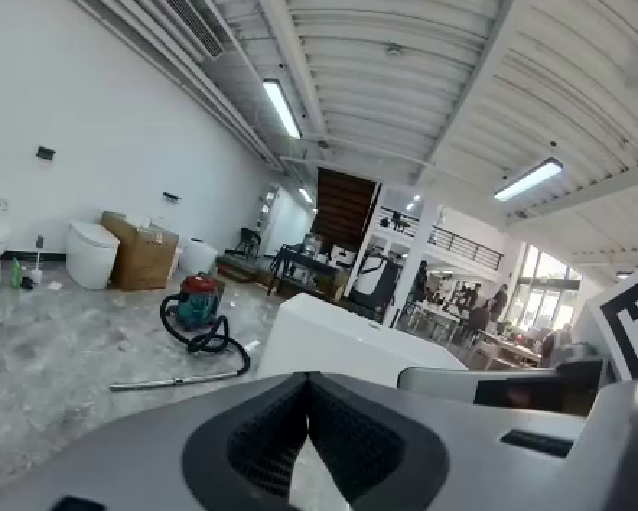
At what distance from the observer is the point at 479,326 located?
3600 mm

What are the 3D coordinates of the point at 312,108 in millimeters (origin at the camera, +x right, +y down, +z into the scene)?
(-65, -1935, 2586)

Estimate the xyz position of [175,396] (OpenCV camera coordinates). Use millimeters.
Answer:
(-754, 747, 893)

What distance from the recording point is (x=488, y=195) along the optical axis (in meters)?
3.333

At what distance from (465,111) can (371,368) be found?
240.3cm

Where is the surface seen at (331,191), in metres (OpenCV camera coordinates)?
(0.287, -1.471, 4.898)

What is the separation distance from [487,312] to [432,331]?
126.4cm

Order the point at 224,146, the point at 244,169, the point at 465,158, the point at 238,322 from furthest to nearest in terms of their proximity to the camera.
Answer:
the point at 244,169
the point at 224,146
the point at 465,158
the point at 238,322

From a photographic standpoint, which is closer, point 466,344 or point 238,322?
point 238,322

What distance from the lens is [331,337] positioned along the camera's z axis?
128.5cm

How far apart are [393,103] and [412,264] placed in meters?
2.565

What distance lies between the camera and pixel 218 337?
1626mm

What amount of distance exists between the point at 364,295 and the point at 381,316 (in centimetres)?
52.8

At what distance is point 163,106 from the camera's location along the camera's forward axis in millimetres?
2075

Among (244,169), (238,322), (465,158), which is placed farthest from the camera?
(244,169)

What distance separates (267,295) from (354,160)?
9.574ft

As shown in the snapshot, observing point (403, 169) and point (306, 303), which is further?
point (403, 169)

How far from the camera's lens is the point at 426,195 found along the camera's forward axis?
3.708 meters

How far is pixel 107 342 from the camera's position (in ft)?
3.173

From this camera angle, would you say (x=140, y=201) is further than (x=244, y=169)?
No

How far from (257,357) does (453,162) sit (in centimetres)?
351.3

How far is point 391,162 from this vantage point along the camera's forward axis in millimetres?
3613

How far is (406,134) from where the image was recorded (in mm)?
2714
